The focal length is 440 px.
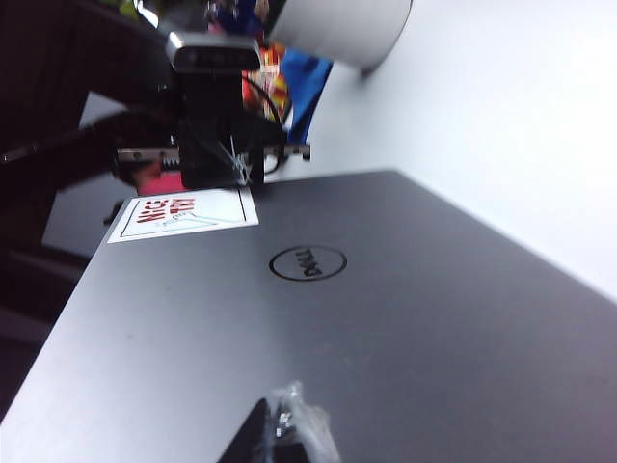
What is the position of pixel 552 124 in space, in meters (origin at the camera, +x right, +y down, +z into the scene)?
(0.138, -0.061, 0.254)

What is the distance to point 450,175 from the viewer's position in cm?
32.3

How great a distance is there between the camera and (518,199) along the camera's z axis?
10.32 inches

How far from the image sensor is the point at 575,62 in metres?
0.25

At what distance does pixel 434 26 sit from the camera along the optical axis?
389 mm

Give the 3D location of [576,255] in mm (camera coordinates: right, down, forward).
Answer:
(130, 12, 218)

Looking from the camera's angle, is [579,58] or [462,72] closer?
[579,58]

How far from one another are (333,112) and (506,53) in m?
0.29

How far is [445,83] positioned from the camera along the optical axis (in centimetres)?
35.6

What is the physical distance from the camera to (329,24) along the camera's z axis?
16.07 inches

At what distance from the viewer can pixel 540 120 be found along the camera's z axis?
0.860 feet

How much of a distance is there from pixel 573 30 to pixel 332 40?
22.6 cm

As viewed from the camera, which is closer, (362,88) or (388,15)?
(388,15)

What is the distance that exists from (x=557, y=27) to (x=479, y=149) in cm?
8.4

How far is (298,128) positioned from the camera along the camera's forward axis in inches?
25.50

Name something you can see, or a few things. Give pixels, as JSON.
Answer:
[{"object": "white sticker", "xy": [183, 214]}]

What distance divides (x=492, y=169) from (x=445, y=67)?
119 millimetres

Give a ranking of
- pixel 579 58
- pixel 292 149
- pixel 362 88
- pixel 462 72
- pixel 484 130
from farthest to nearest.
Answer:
1. pixel 362 88
2. pixel 292 149
3. pixel 462 72
4. pixel 484 130
5. pixel 579 58
